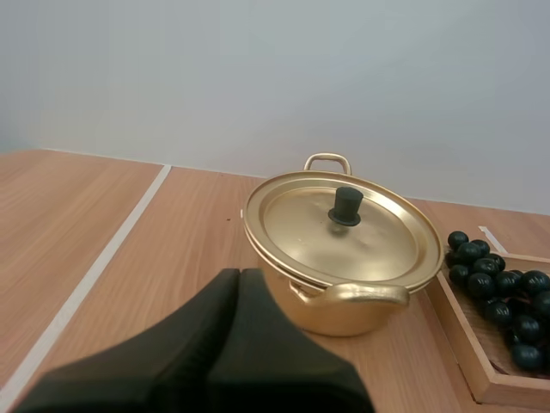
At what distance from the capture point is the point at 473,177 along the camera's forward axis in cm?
49.0

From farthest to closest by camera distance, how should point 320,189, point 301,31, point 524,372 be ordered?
point 301,31 > point 320,189 > point 524,372

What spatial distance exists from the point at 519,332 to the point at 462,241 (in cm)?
11.2

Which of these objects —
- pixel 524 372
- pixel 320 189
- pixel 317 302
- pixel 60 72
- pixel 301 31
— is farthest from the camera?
pixel 60 72

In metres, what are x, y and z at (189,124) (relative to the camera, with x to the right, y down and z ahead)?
(-0.126, -0.112, 0.460)

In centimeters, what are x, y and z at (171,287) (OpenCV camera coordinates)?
(-9.7, 7.3, 29.4)

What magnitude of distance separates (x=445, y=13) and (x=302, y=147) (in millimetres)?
231

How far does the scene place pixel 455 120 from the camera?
17.53 inches

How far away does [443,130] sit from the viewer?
453 mm

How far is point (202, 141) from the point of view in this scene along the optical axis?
0.473 meters

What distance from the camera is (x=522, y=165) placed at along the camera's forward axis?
0.478 m

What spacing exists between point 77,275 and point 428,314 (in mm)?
319

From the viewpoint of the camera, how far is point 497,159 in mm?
474

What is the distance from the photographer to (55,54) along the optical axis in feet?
1.368

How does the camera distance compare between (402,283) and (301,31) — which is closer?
(402,283)

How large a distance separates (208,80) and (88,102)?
171 millimetres

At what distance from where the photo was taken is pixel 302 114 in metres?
0.447

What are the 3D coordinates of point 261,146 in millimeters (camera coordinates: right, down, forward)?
(-28, -83, 475)

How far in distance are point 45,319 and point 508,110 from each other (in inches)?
21.85

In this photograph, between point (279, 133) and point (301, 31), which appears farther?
point (279, 133)

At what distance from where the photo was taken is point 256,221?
27.4 centimetres

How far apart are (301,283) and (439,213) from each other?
32.9 centimetres

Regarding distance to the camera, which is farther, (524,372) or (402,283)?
(524,372)
